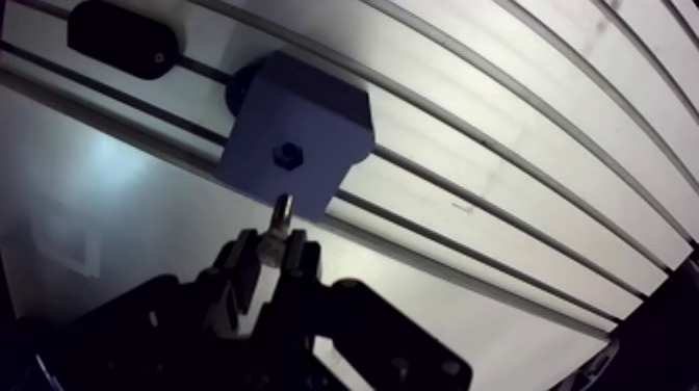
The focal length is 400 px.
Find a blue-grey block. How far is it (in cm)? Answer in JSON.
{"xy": [304, 110], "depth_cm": 22.0}
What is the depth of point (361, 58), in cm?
26.8
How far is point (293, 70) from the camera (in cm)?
24.4
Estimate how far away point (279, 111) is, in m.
0.220
